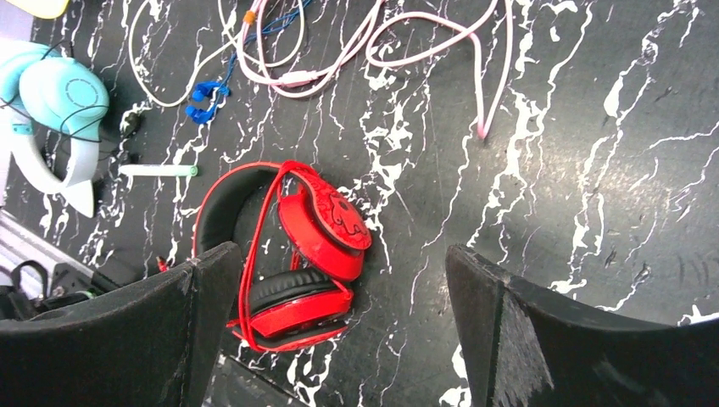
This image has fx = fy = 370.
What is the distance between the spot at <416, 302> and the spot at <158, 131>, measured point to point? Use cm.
36.3
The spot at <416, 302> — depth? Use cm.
31.7
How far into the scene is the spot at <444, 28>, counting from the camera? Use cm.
30.6
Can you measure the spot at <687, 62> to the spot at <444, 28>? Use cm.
16.9
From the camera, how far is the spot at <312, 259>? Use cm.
26.1
